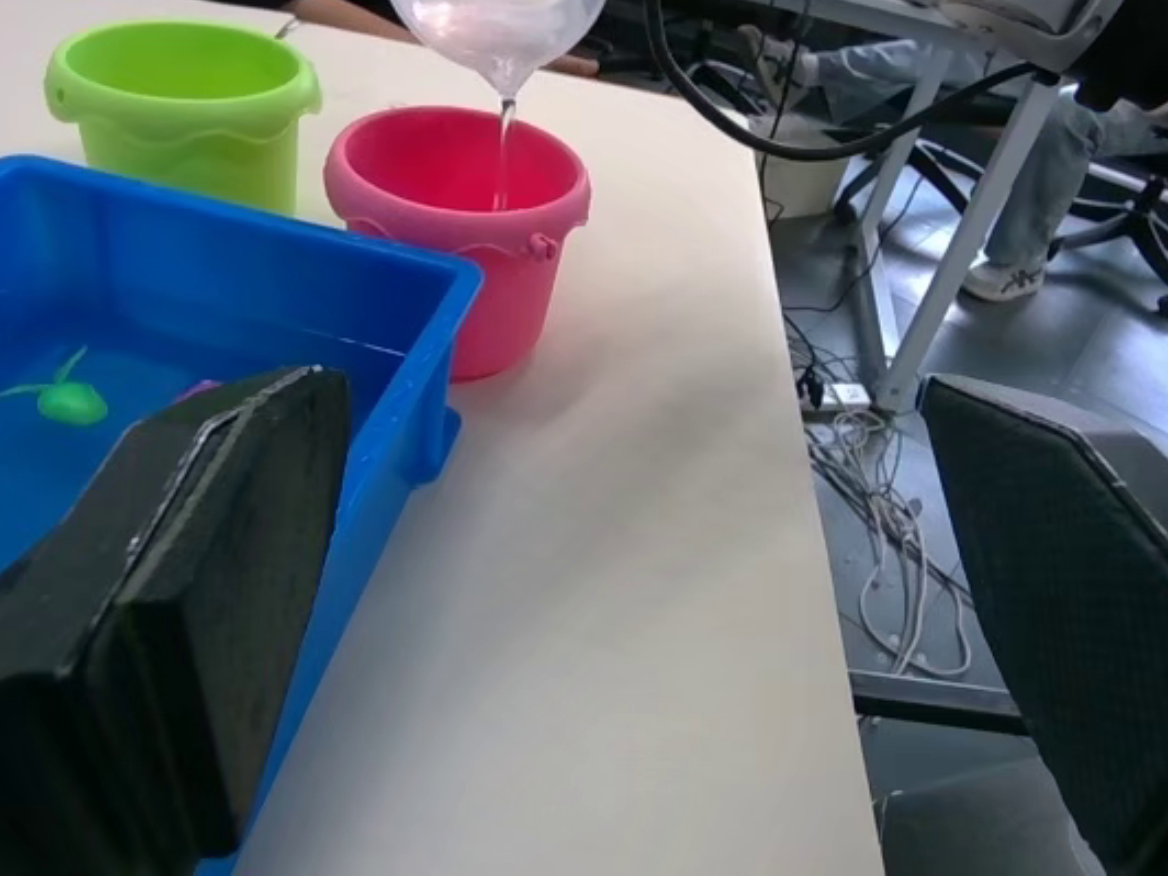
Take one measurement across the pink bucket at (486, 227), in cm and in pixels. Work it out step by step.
True span ≈ 10.8 cm
Opposite edges: (403, 111), (546, 309)
Span in pixels = √((546 - 403)² + (309 - 111)²) = 244 px
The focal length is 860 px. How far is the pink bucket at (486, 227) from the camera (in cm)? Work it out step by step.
Depth = focal length · true span / span in pixels = 860 · 10.8 / 244 = 38.1 cm
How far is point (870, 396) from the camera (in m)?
1.473
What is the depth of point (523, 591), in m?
0.276
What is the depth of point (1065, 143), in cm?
157.4
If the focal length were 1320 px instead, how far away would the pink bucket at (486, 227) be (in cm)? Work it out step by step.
Depth = focal length · true span / span in pixels = 1320 · 10.8 / 244 = 58.4 cm
